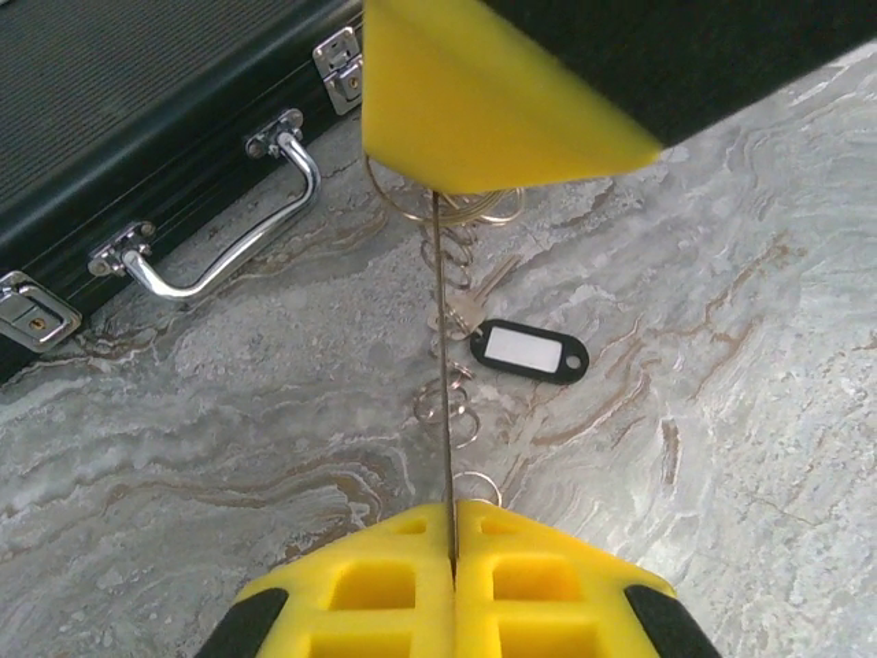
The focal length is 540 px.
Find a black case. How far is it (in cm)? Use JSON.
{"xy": [134, 102], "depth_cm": 25.1}
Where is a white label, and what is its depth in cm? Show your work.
Position in the image: (510, 346)
Opposite edges: (487, 341), (559, 358)
Size in pixels = √((559 − 487)² + (358 − 341)²) = 74 px
Actual size ≈ 3.1 cm
Depth = focal length × actual size ÷ size in pixels = 540 × 3.1 ÷ 74 = 22.6 cm
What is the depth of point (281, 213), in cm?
27.5
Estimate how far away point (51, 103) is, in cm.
26.2
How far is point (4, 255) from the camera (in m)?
0.227
